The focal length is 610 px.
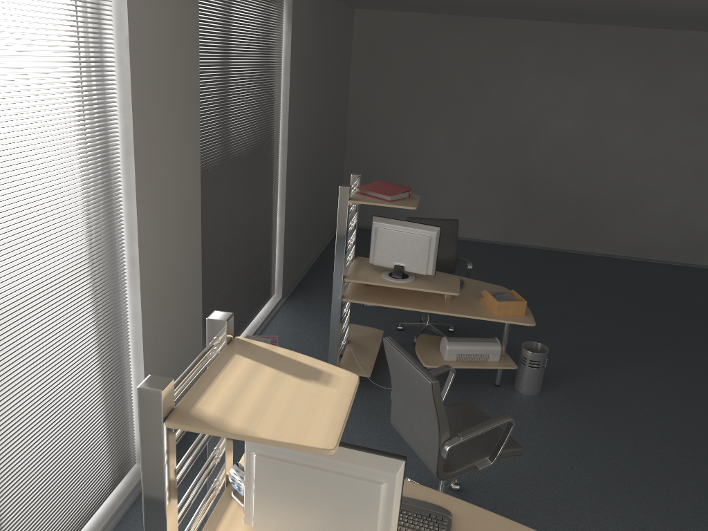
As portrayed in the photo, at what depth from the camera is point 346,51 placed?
794 cm

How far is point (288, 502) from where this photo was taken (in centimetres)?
193

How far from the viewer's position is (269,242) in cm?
577

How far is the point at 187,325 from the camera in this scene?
391 centimetres

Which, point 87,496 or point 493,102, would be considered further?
point 493,102

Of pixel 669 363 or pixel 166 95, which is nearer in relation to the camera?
pixel 166 95

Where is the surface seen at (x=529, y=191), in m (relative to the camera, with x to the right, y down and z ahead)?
(2.43, -1.02, 8.51)

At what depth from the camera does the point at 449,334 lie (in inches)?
227

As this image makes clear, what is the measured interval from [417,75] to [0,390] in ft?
23.1

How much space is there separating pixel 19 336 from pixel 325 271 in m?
4.86

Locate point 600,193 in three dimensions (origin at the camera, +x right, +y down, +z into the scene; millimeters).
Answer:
(3360, -976, 8359)

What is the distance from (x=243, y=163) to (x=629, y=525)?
358 centimetres

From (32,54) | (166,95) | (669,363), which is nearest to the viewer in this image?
(32,54)

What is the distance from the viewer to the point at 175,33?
3.27 metres

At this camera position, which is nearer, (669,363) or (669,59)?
(669,363)

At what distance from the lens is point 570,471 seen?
395cm

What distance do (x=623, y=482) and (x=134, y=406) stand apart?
9.96ft

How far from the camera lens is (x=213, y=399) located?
1768 millimetres

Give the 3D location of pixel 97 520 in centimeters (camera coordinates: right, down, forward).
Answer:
(-134, 133, 319)

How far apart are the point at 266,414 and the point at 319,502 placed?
40 cm

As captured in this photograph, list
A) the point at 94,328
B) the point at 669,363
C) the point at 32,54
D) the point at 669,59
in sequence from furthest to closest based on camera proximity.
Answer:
1. the point at 669,59
2. the point at 669,363
3. the point at 94,328
4. the point at 32,54

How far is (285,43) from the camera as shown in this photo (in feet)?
17.8

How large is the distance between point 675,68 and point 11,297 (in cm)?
804
